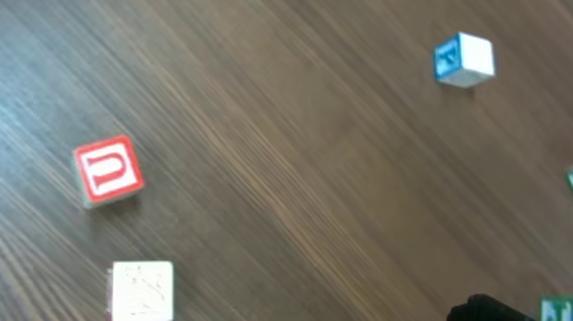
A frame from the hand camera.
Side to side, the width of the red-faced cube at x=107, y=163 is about 3 cm.
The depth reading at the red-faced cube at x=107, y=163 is 26 cm.
